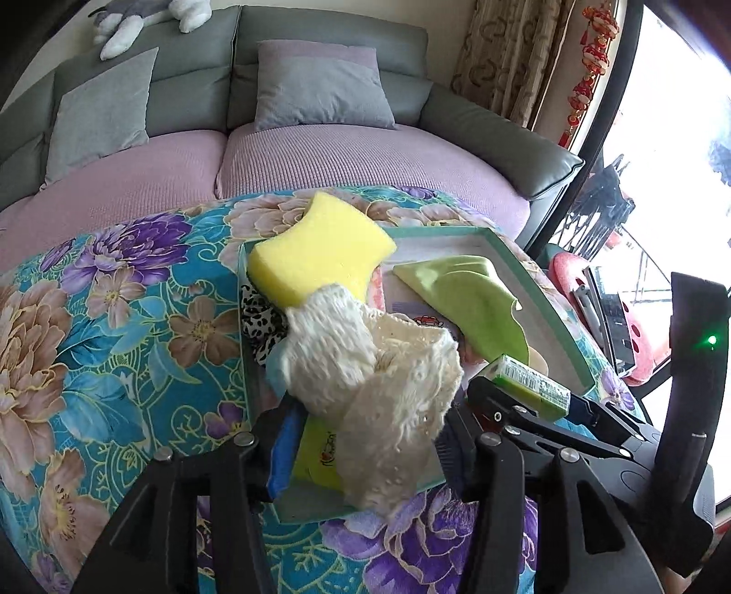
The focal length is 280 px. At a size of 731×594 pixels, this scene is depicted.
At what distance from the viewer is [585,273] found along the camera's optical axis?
1.004ft

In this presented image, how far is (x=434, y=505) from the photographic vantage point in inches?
6.20

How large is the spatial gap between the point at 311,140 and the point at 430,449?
0.633m

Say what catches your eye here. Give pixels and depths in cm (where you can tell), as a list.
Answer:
- yellow sponge [320, 247]: 16.9 cm
- cream lace cloth [393, 389]
- grey sofa [192, 174]: 40.6 cm
- leopard-print cloth [258, 320]: 17.5 cm

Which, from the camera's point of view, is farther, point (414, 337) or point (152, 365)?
point (152, 365)

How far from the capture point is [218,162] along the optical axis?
1.678 feet

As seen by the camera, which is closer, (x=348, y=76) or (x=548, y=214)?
(x=348, y=76)

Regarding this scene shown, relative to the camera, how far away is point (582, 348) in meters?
0.248

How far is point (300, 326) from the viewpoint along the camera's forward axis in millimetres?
120

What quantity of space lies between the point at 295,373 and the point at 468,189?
2.011 ft

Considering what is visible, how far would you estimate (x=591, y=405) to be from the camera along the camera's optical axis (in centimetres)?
13.8

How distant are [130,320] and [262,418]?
21.3 cm

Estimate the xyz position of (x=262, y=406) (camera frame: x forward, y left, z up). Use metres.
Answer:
(0.173, 0.069, -0.061)

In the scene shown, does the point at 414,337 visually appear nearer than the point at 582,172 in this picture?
Yes

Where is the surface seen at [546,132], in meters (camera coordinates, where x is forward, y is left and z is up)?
(0.817, -0.778, 0.779)

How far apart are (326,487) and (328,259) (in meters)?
0.137

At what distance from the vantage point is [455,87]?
1.132 metres

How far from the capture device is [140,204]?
317mm
